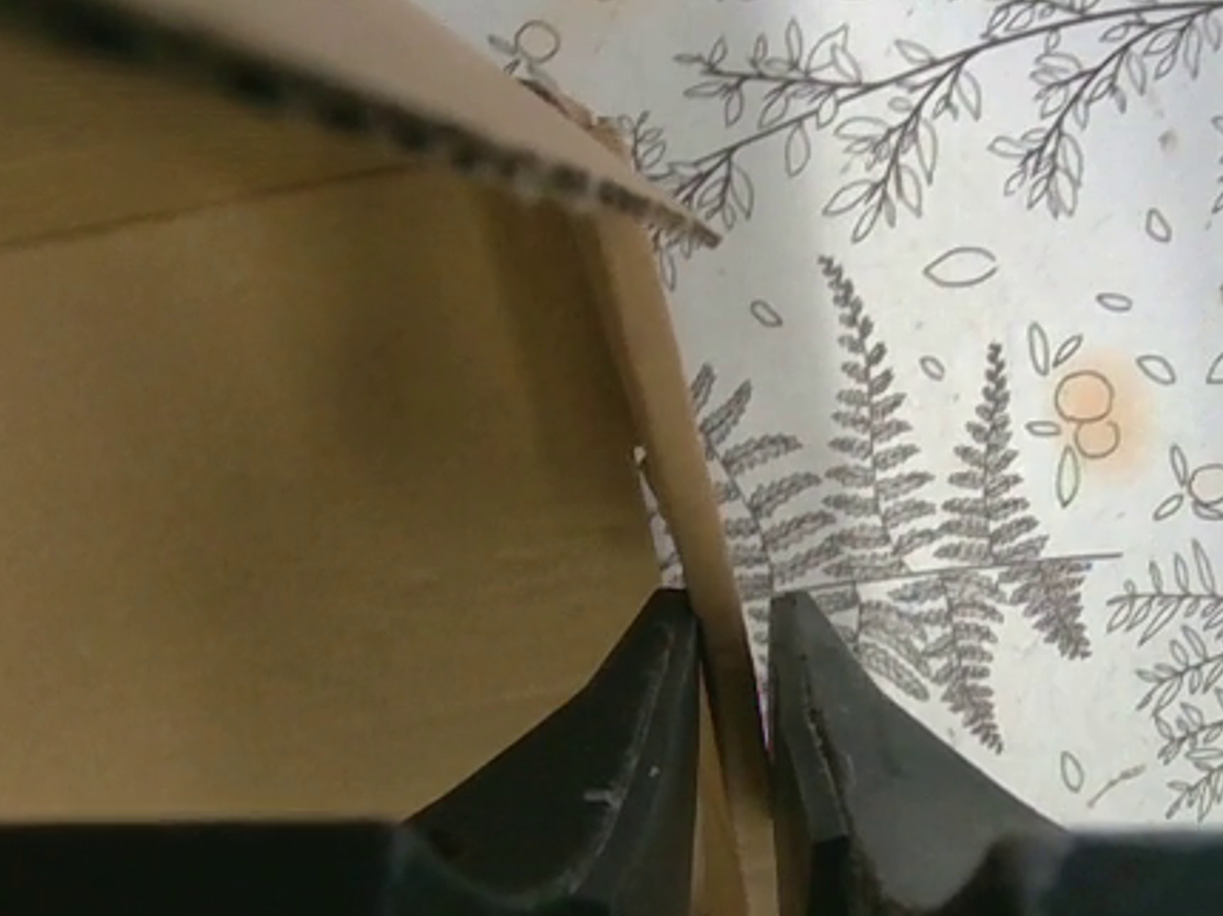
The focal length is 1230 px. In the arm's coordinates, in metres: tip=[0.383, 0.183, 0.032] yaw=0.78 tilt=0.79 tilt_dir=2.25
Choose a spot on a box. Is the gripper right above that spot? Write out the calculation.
Box: pixel (103, 391)
Spot straight below the gripper: (713, 551)
Gap right in the image ≈ -0.081 m
Gap up in the image ≈ 0.025 m
Image right, in the arm's axes = (cos(yaw), sin(yaw)) = (cos(0.78), sin(0.78)) = (0.711, 0.703)
Image up, in the arm's axes = (-sin(yaw), cos(yaw)) = (-0.703, 0.711)
Move = gap right * image right + gap up * image up = -0.081 * (0.711, 0.703) + 0.025 * (-0.703, 0.711) = (-0.075, -0.039) m
Goal = tip + move = (0.383, 0.183) + (-0.075, -0.039) = (0.308, 0.144) m
Distance to move = sqrt((-0.075)^2 + (-0.039)^2) = 0.085 m
Lined up (within 0.02 m)? 0.085 >= 0.02, so no
